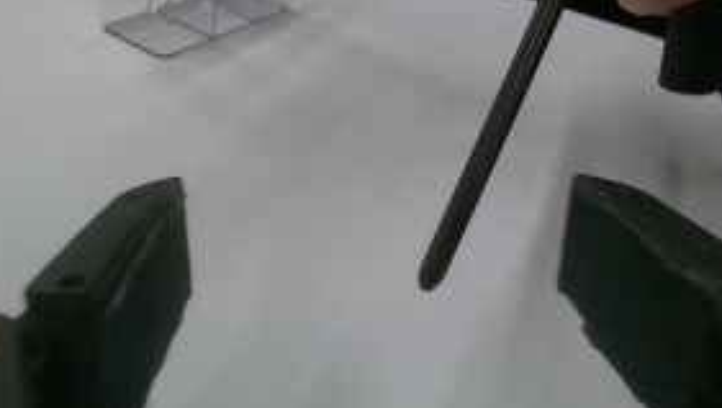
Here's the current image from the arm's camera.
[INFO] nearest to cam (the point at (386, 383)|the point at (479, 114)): the point at (386, 383)
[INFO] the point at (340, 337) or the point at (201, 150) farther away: the point at (201, 150)
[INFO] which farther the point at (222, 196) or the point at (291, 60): the point at (291, 60)
